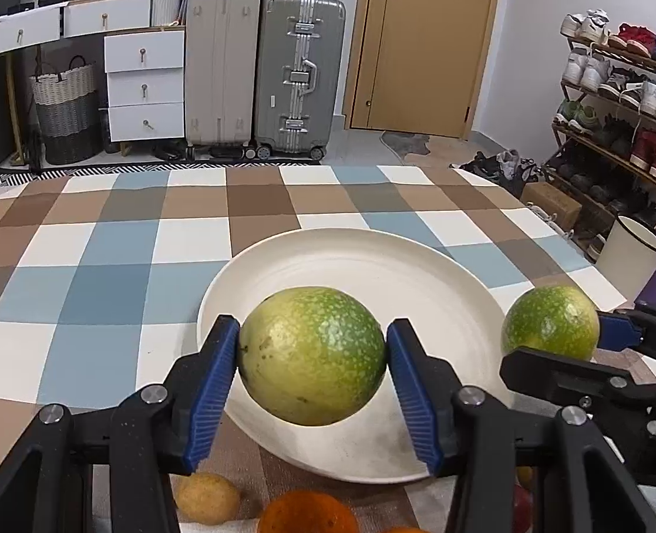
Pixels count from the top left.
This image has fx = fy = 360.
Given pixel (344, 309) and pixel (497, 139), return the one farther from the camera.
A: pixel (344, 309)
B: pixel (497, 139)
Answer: B
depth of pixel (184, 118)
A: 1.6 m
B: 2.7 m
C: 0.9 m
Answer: A
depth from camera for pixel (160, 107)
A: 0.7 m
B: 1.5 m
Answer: B
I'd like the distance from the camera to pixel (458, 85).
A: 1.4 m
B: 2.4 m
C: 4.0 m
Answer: B
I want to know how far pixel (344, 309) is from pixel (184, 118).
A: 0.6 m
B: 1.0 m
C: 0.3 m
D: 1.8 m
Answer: D
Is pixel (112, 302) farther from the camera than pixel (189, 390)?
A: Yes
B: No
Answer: A
